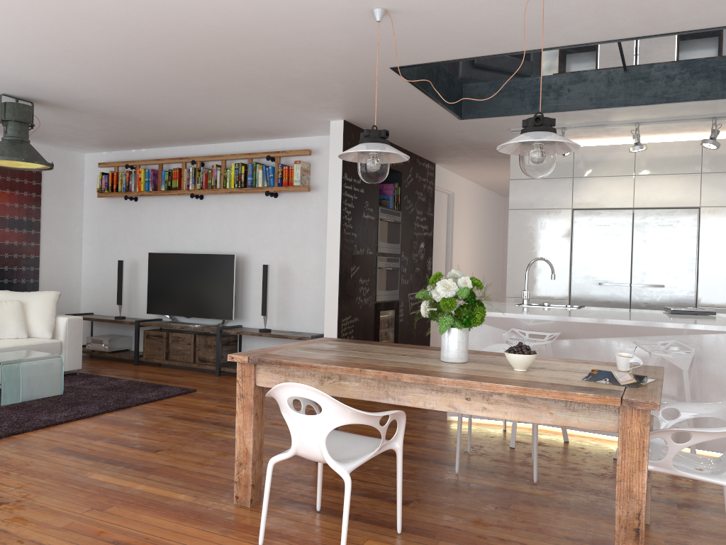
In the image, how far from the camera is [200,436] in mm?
4244

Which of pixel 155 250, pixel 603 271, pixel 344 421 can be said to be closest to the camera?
pixel 344 421

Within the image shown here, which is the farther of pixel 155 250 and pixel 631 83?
pixel 155 250

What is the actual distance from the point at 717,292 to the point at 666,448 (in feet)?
11.4

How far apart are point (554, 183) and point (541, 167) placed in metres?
3.74

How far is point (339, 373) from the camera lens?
278cm

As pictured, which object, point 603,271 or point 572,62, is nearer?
point 572,62

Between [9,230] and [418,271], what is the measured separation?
4.68 meters

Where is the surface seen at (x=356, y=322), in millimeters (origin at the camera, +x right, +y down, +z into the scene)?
(-58, 482, 6059)

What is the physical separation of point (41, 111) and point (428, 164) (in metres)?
4.21

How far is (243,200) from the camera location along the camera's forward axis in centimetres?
686

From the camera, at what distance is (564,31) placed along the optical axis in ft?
11.4

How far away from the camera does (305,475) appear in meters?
3.53

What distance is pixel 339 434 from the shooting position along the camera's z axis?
2.88m

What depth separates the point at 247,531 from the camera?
2.77 meters

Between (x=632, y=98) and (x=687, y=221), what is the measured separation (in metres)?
1.56

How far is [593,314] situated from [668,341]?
591mm

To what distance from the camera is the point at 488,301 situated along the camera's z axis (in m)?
3.06

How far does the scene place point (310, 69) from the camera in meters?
4.26

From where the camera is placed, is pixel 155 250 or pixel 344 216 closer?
pixel 344 216

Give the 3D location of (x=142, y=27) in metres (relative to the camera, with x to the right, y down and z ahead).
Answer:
(-1.26, -1.40, 3.59)

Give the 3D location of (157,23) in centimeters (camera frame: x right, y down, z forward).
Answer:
(-116, -140, 353)

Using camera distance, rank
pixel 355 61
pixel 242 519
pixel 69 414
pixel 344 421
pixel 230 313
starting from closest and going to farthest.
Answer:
pixel 344 421
pixel 242 519
pixel 355 61
pixel 69 414
pixel 230 313
